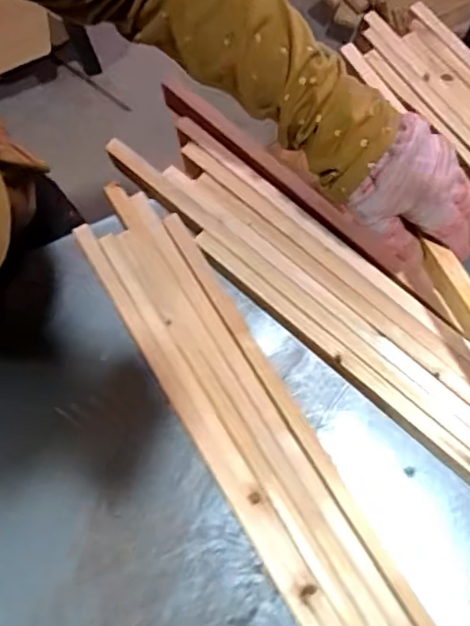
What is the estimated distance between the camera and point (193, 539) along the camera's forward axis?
0.50m

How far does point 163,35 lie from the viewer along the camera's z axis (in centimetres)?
38.0

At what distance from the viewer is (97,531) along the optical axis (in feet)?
1.68

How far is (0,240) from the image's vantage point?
29.0 centimetres

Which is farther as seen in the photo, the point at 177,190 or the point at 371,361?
the point at 177,190

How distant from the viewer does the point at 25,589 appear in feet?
1.64

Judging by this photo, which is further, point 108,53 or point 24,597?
point 108,53

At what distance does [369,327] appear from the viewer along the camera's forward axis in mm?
498

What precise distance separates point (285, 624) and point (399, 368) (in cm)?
23.4

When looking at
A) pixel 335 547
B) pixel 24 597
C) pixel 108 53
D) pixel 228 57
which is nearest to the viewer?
pixel 228 57

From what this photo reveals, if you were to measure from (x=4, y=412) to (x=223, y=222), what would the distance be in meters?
0.27

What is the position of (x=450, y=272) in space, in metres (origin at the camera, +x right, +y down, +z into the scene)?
(0.165, -0.031, 0.429)

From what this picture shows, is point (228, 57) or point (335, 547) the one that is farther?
point (335, 547)

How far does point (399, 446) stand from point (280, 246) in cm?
21.1

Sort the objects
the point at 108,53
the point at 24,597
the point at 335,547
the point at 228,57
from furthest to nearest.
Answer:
1. the point at 108,53
2. the point at 24,597
3. the point at 335,547
4. the point at 228,57

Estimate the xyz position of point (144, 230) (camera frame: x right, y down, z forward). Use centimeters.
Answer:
(-8.2, -7.6, 53.5)

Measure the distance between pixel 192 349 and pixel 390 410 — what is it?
0.18 meters

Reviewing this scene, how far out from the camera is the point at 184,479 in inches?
20.20

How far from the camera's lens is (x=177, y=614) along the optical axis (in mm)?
486

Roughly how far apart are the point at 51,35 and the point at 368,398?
3.745 ft

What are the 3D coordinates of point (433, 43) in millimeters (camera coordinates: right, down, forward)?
(203, -274, 571)

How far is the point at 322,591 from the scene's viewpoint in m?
0.44

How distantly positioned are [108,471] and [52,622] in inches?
5.01
